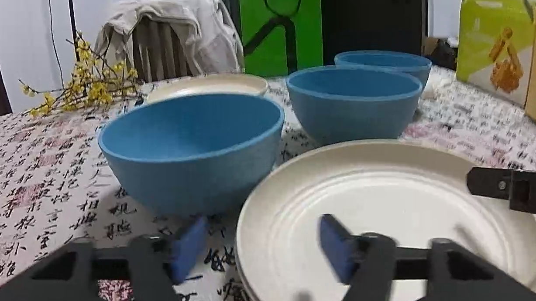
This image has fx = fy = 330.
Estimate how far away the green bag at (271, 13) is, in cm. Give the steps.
Real size ~ 17.1 cm
Edges: (241, 15), (321, 11)
Size in the image = sqrt((321 - 241)**2 + (15 - 11)**2) = 80 px
Depth = focal length * real size / size in the image = 330 * 17.1 / 80 = 70.5 cm
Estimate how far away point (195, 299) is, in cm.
17.9
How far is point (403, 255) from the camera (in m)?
0.087
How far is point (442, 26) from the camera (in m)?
2.558
